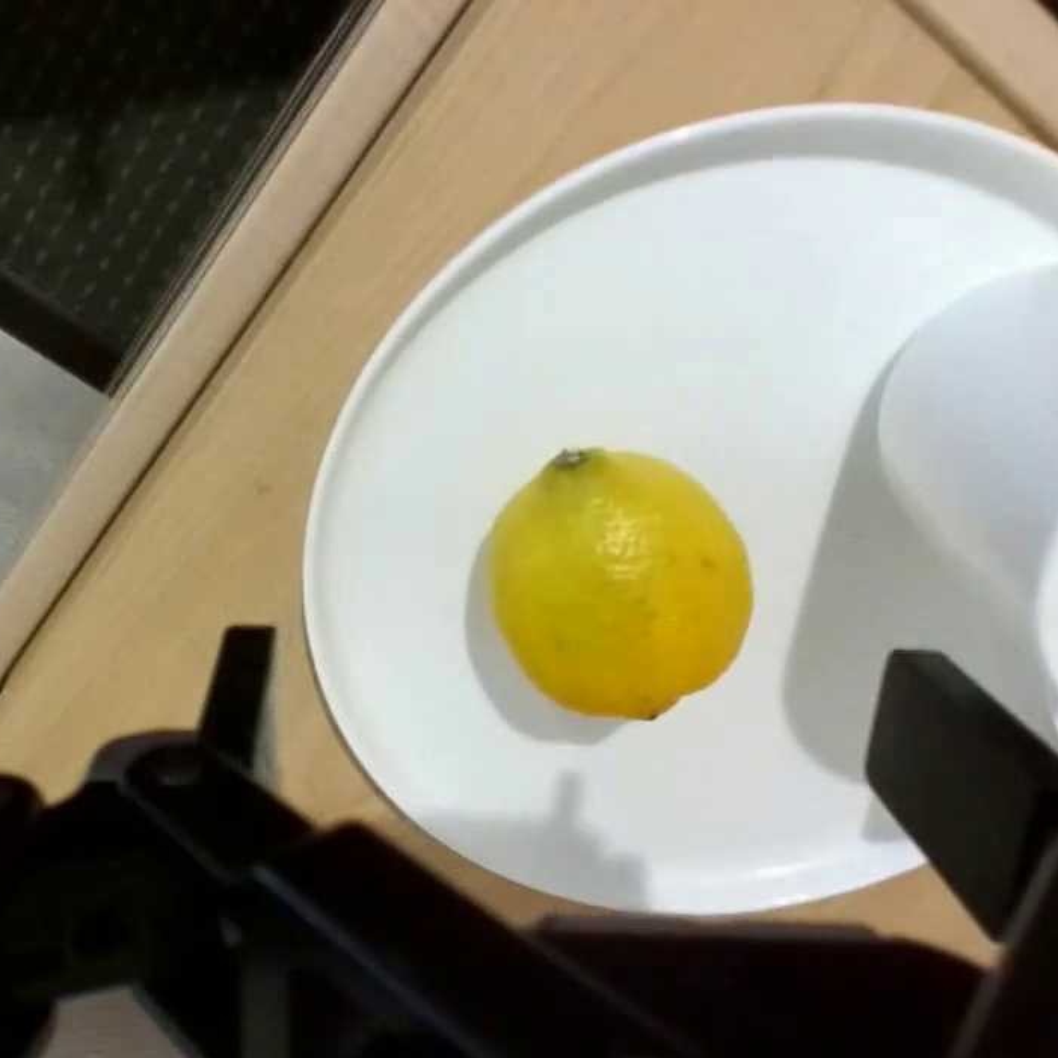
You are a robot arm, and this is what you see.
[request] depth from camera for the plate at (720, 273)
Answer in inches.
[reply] That's 11.6 inches.
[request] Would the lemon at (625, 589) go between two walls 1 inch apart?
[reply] No.
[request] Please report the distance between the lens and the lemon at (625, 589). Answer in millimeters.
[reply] It's 270 millimeters away.
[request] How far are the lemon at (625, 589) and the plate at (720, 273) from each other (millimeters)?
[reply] They're about 93 millimeters apart.
